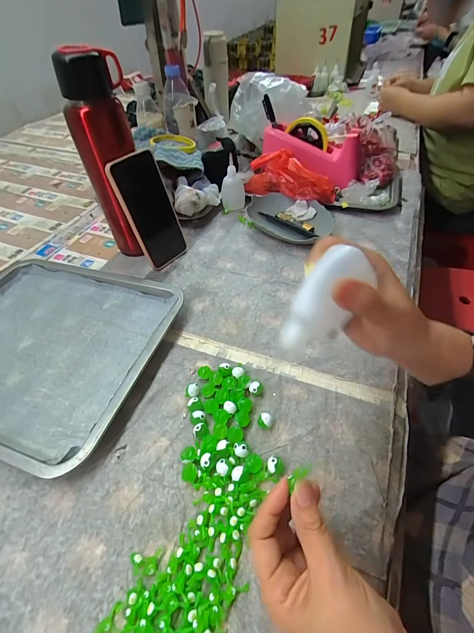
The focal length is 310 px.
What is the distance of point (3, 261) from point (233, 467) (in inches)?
20.97

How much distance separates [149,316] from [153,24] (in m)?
0.663

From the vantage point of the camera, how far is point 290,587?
0.182 meters

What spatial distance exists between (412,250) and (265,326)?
0.941ft

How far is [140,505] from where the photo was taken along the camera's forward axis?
274 mm

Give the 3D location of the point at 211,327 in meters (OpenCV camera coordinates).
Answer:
(-0.034, 0.015, 0.410)

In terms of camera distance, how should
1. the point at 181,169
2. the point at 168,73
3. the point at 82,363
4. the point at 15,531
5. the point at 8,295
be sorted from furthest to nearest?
the point at 168,73
the point at 181,169
the point at 8,295
the point at 82,363
the point at 15,531

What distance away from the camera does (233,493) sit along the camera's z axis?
269mm

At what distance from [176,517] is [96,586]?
0.073m

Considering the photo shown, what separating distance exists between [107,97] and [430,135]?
2.907 feet

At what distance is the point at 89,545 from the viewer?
0.256 metres

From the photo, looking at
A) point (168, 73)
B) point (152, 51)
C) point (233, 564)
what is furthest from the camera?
point (152, 51)

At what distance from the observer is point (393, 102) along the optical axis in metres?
0.854

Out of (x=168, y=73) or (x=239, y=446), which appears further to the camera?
(x=168, y=73)

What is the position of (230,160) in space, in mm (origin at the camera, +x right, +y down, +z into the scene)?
(-13, -284, 558)

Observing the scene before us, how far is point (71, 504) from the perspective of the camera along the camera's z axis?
0.277m

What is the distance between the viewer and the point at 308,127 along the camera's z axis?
0.592 metres

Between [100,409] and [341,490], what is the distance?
257 mm

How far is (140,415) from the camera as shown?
0.331m

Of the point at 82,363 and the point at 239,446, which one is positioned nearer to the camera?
the point at 239,446

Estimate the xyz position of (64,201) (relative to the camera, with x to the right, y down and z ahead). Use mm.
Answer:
(-383, -254, 677)

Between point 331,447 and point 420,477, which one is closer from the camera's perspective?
point 331,447

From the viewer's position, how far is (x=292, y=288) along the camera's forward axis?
0.451m
